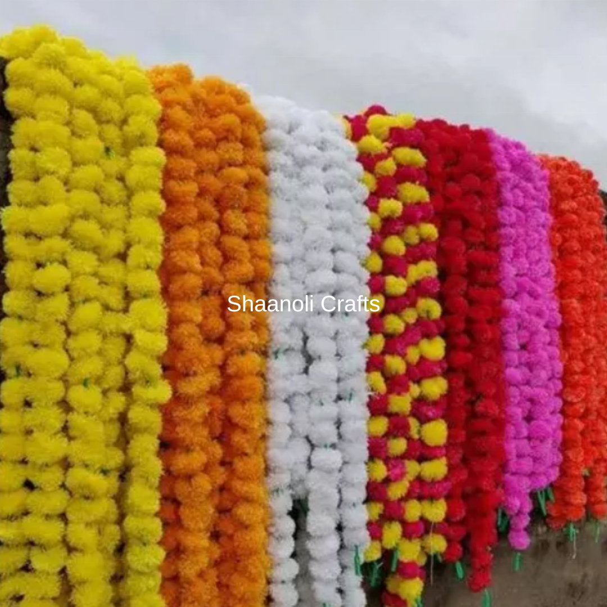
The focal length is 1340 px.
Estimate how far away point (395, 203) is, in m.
3.375
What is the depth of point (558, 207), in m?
3.863
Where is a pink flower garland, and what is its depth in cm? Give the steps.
Position in the image: (526, 334)
Edge pixels: (523, 145), (526, 546)
Apparent span = sqrt((526 - 523)^2 + (546 - 145)^2) = 401 px
Physical span ≈ 109.1 cm
Depth = focal length * physical span / apparent span = 1340 * 109.1 / 401 = 364.6 cm
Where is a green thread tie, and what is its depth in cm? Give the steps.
Position in the image: (572, 537)
Edge pixels: (570, 522), (575, 557)
Apparent span = sqrt((575 - 570)^2 + (557 - 522)^2) = 35 px
Physical span ≈ 10.2 cm
Depth = focal length * physical span / apparent span = 1340 * 10.2 / 35 = 390.5 cm
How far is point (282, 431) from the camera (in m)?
3.110
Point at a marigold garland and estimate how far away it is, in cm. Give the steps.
Position in the image: (469, 335)
Edge pixels: (462, 127), (480, 586)
Apparent span = sqrt((480 - 462)^2 + (586 - 127)^2) = 459 px
Physical span ≈ 119.7 cm
Depth = focal length * physical span / apparent span = 1340 * 119.7 / 459 = 349.5 cm
